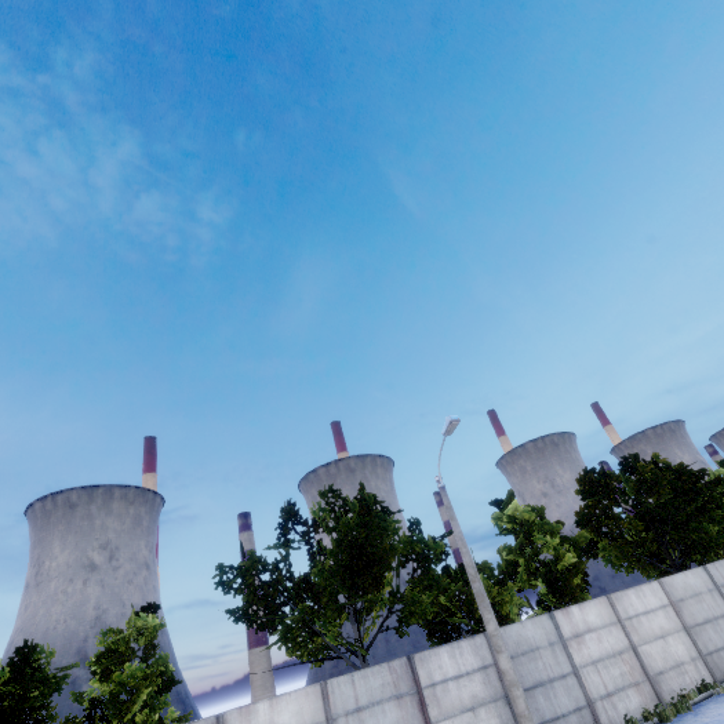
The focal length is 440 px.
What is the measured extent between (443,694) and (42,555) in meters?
90.1

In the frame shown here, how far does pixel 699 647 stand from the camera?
54.2ft

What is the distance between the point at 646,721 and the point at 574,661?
7.85 feet

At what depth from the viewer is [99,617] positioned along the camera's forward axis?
70.3 metres

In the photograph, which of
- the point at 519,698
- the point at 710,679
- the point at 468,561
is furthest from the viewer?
the point at 710,679

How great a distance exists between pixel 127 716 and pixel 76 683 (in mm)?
69211

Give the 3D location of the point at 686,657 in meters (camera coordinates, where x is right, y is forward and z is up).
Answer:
(12.27, 16.13, -11.31)

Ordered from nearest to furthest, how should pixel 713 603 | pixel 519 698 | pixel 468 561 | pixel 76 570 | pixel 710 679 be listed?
pixel 519 698
pixel 468 561
pixel 710 679
pixel 713 603
pixel 76 570

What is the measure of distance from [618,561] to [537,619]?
1094 cm

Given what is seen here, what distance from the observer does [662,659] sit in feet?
51.8

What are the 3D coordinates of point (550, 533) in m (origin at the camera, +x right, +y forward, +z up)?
(8.56, 19.61, -7.93)

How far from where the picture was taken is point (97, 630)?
68629 millimetres

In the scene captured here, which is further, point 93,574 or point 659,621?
point 93,574

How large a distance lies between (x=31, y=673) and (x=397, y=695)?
43.3ft

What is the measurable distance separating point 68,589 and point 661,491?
8740 centimetres

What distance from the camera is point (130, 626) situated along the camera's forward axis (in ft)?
50.9

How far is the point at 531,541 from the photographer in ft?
63.9

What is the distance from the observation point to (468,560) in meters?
14.7

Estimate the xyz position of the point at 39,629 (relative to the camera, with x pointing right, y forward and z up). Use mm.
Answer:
(-51327, 67840, -43158)

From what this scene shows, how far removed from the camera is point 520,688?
41.2 feet

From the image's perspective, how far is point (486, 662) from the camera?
1408cm

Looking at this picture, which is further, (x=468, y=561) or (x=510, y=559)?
(x=510, y=559)

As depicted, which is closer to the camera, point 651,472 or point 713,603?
point 713,603
